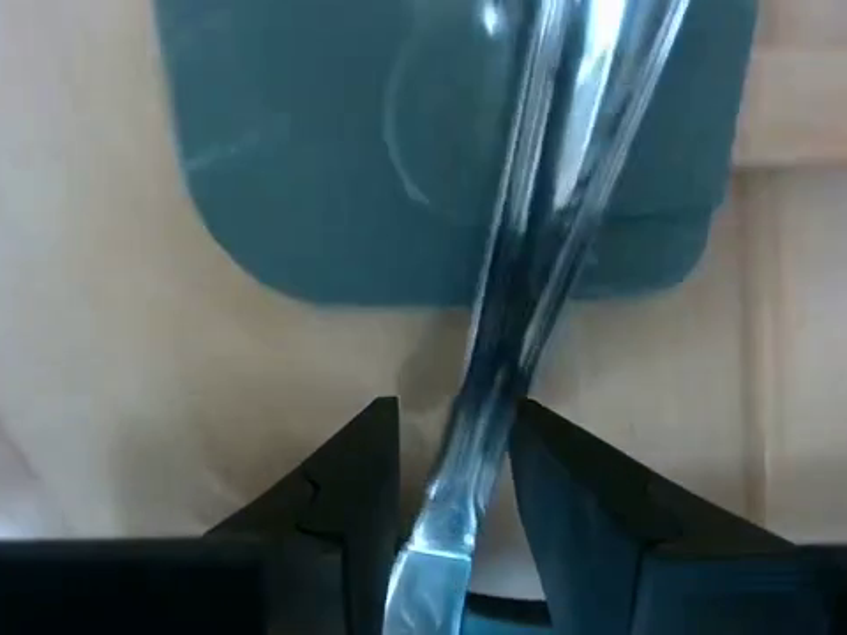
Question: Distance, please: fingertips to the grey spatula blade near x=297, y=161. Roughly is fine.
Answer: 0.06 m, roughly.

